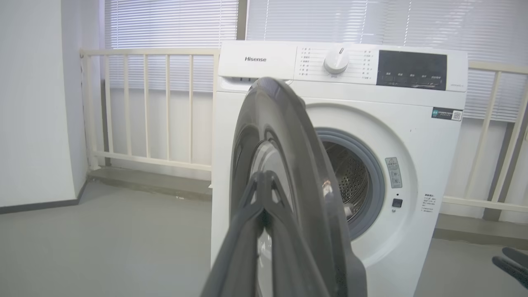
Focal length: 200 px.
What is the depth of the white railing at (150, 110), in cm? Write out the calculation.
Real size ≈ 82.5 cm
Edge pixels: (150, 48), (150, 163)
Size in the image = 163 - 48 = 115 px
Depth = focal length × real size / size in the image = 200 × 82.5 / 115 = 143.5 cm
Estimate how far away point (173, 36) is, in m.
1.324
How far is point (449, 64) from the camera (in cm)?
43.8
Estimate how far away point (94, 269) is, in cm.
76.4
